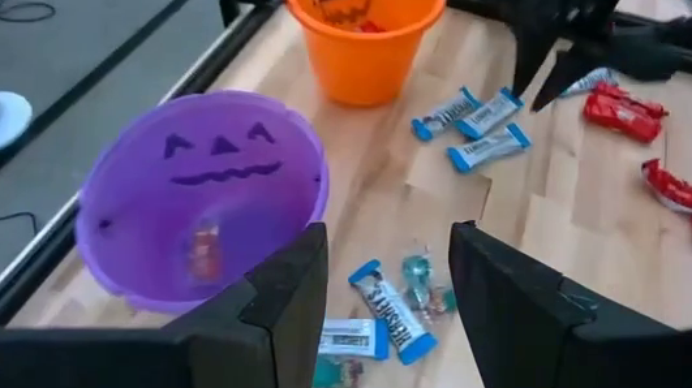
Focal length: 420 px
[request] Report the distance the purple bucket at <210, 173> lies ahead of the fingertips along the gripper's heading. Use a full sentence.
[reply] Looking down the gripper's axis, the fingertips are behind the purple bucket at <210, 173> by 0.286 m.
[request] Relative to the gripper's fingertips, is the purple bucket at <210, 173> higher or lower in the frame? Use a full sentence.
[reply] The purple bucket at <210, 173> is higher in the frame.
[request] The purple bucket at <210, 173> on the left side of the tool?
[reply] yes
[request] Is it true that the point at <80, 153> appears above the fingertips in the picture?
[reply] Yes.
